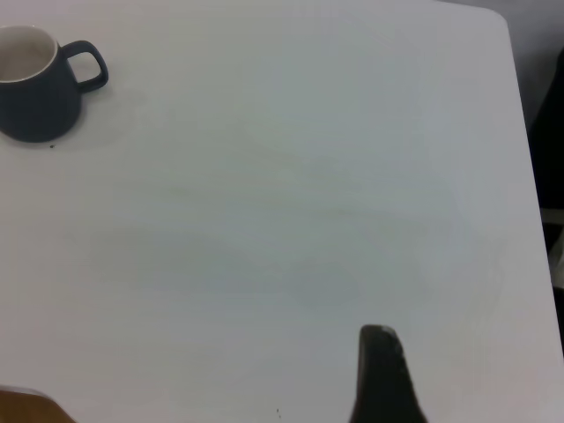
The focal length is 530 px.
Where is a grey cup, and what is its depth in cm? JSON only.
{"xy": [35, 83], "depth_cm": 48.7}
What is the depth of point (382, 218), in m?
0.546
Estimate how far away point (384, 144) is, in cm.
59.4
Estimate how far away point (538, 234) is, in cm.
55.2
